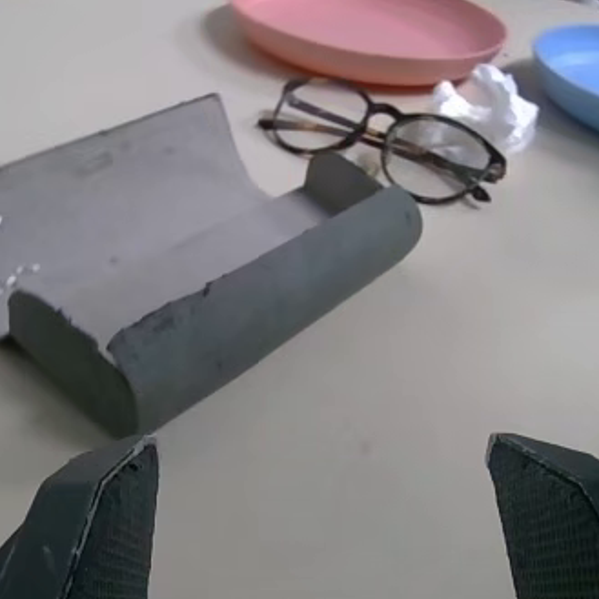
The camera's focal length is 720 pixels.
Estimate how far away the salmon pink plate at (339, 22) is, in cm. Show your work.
Physical size ≈ 18.1 cm
Opposite edges: (231, 3), (498, 52)
Size in the image = sqrt((498 - 231)^2 + (52 - 3)^2) = 271 px
Depth = focal length * physical size / size in the image = 720 * 18.1 / 271 = 48.1 cm
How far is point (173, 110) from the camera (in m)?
0.301
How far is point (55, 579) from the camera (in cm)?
6.5
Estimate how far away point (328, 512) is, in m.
0.192
